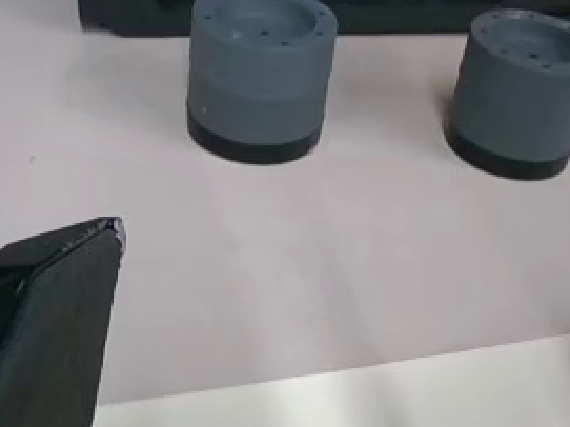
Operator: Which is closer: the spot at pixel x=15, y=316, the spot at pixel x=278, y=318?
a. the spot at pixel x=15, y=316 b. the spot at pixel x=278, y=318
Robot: a.
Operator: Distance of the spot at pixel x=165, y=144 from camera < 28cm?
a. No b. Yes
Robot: a.
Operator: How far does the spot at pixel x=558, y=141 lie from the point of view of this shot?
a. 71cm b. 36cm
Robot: b.
